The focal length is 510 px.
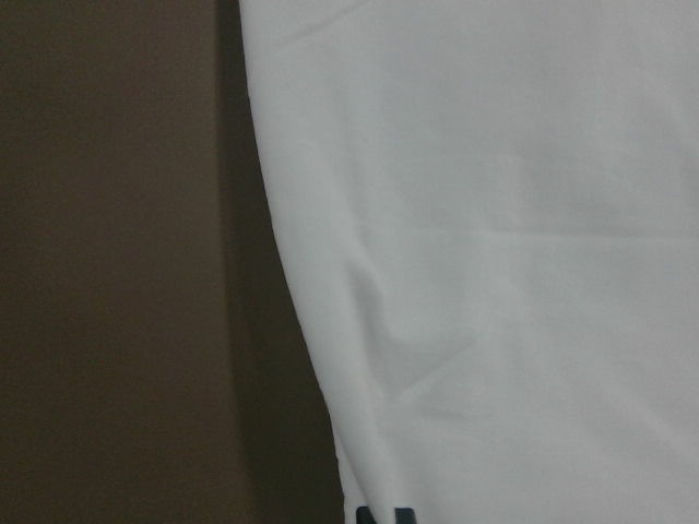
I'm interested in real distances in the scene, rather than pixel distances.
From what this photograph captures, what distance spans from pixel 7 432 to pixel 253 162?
11.8cm

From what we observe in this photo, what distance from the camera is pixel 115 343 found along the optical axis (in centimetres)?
16.7

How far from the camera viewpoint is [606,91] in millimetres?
213

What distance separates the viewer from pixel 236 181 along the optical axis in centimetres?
18.0

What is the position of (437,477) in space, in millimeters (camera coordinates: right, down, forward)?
(31, 76, 180)

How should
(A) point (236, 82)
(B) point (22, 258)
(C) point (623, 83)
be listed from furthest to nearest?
1. (C) point (623, 83)
2. (A) point (236, 82)
3. (B) point (22, 258)

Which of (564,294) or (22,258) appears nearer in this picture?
(22,258)

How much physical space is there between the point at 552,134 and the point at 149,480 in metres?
0.20

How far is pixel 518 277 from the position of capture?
0.650 feet

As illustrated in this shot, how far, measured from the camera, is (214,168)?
0.587ft

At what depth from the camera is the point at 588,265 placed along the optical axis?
204 mm

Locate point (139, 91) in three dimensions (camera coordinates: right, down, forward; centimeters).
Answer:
(-7.3, -6.1, 17.7)

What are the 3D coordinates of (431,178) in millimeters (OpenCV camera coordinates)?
(31, -33, 194)

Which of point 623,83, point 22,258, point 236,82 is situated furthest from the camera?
point 623,83

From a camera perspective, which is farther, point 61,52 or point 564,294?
point 564,294

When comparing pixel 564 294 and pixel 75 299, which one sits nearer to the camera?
pixel 75 299

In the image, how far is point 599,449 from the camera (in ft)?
0.64

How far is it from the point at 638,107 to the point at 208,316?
0.20 meters

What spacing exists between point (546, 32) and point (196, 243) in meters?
0.17

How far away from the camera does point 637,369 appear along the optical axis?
20.4 cm

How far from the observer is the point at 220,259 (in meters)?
0.18

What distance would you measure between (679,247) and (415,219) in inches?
4.56

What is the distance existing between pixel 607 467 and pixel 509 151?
12.9 centimetres
